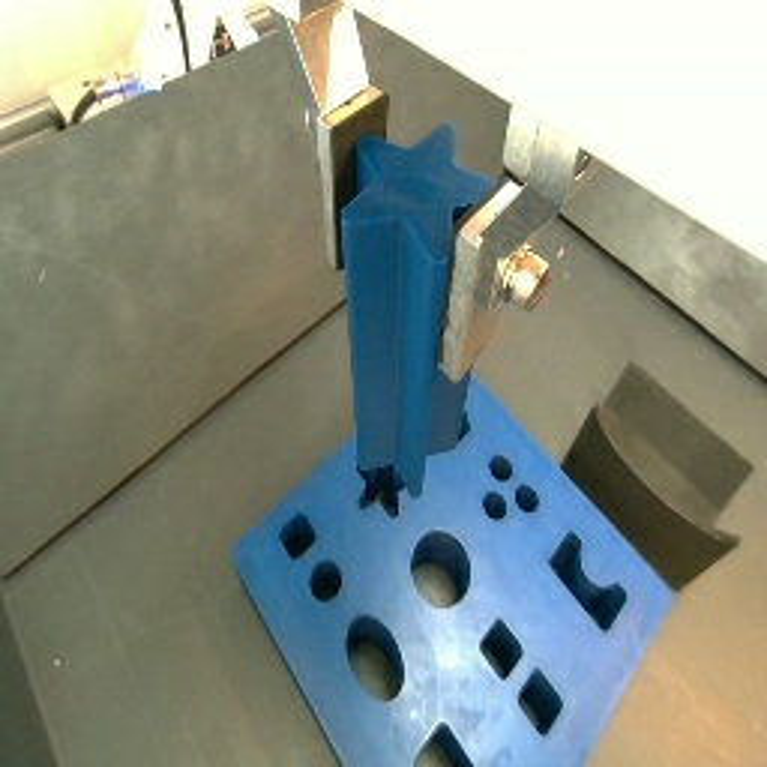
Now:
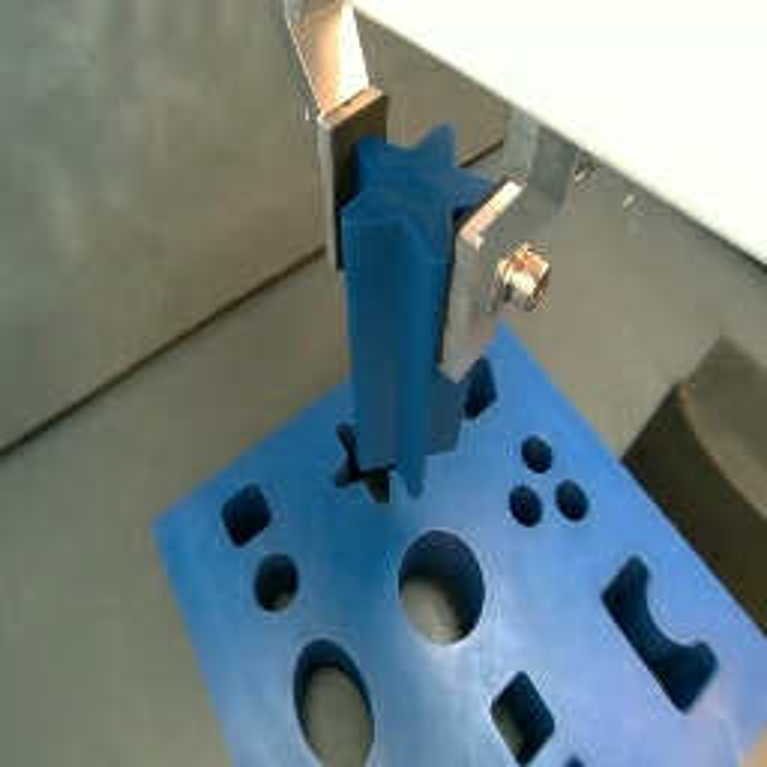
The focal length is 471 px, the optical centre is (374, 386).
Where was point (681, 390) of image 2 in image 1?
[597, 412]
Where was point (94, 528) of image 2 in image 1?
[170, 562]
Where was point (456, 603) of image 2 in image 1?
[451, 582]
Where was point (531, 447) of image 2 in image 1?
[496, 463]
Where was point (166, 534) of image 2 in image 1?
[241, 557]
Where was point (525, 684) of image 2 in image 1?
[502, 627]
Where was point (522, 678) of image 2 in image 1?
[499, 623]
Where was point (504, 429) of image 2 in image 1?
[477, 452]
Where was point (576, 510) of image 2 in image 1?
[530, 505]
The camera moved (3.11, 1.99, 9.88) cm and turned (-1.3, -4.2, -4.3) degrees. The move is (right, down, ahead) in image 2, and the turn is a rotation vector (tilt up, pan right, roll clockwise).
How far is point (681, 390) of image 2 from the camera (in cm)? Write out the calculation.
Match in image 1: (597, 412)
Lens distortion: small
Without the rotation = (597, 412) rotated by (1.3, 4.2, 4.3) degrees = (638, 421)
Shift in x = 638 - 681 = -43 px
Pixels from centre = 638 - 374 = 264 px
Depth = (focal length · move right - pixels from centre · move ahead) / shift = (471 · 3.11 - 264 · 9.88) / (-43) = (1464.81 - 2608.32) / (-43) = -1143.51 / (-43) = 26.6 cm
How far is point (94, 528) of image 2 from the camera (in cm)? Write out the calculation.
Match in image 1: (170, 562)
Lens distortion: small, but non-square pixels can throw off triangulation
Estimated depth ≈ 29.0 cm
